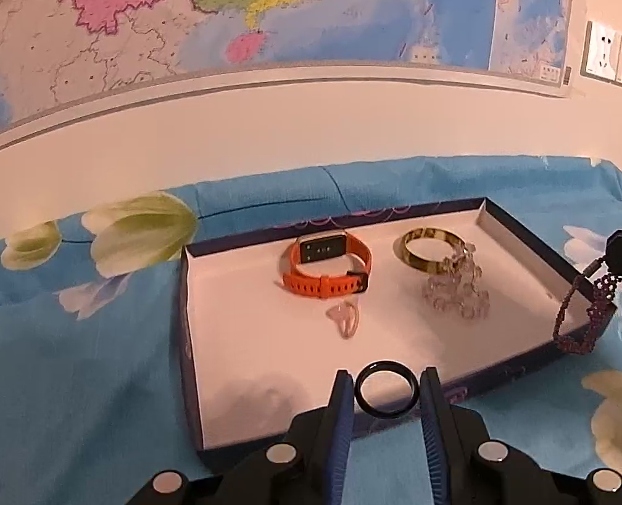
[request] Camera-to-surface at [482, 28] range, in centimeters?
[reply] 35.1 centimetres
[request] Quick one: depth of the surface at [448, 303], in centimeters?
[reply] 27.2 centimetres
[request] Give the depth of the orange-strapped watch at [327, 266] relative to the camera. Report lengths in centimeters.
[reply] 31.8 centimetres
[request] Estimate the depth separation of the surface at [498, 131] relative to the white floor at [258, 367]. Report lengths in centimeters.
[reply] 19.8 centimetres
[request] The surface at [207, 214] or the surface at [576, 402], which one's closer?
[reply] the surface at [576, 402]
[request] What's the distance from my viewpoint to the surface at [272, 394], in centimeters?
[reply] 21.6 centimetres
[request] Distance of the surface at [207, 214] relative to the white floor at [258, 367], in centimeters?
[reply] 19.2 centimetres
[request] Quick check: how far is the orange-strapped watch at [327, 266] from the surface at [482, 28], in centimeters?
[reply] 32.7 centimetres
